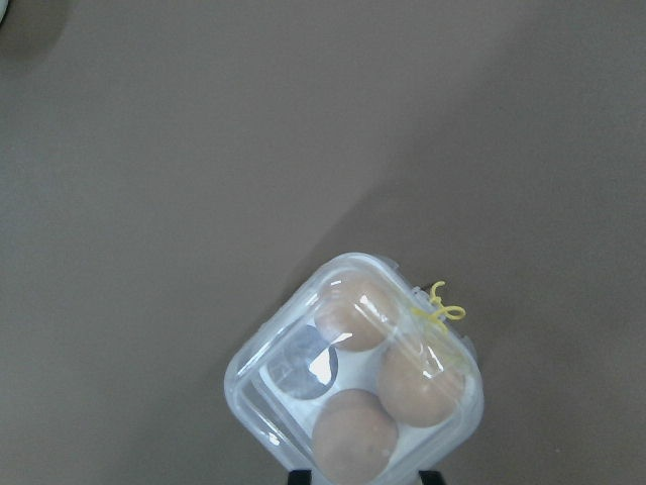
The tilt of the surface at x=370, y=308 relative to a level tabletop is 50°.
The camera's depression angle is 70°.
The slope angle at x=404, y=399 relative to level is 6°.
